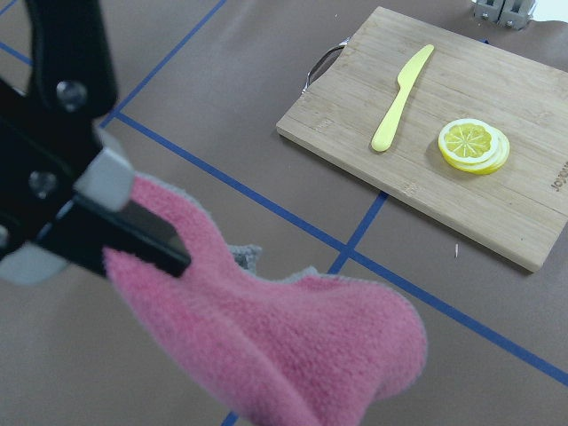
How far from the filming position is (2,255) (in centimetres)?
12.5

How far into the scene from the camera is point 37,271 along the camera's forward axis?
0.434ft

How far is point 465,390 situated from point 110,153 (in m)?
0.370

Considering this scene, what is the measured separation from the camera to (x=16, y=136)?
0.113 m

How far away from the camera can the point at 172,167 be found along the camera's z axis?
53.7 cm

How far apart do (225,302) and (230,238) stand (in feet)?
1.066

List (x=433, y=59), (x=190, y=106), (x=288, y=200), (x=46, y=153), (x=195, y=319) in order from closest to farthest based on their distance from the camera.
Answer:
1. (x=46, y=153)
2. (x=195, y=319)
3. (x=288, y=200)
4. (x=433, y=59)
5. (x=190, y=106)

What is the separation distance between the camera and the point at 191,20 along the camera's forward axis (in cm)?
65.9

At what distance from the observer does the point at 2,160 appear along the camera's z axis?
0.113 m

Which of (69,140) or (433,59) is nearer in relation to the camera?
(69,140)

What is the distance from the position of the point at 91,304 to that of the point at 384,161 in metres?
0.373

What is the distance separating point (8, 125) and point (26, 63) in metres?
0.716

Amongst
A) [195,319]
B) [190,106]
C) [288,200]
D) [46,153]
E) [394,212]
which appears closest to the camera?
[46,153]

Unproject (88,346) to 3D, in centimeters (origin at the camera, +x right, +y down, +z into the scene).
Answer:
(-21.6, 14.8, 45.0)

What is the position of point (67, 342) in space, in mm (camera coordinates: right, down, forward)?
(-243, 145, 457)

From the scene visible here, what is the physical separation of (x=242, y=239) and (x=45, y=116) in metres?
0.363

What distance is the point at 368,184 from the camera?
0.476m

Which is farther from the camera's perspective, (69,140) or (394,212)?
(394,212)

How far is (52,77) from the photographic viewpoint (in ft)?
0.368

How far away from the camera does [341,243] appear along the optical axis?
1.477 ft

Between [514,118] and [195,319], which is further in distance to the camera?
[514,118]

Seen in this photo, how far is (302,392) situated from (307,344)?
1.6 cm

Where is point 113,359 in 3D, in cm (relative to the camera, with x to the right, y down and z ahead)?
(-18.4, 15.8, 43.8)
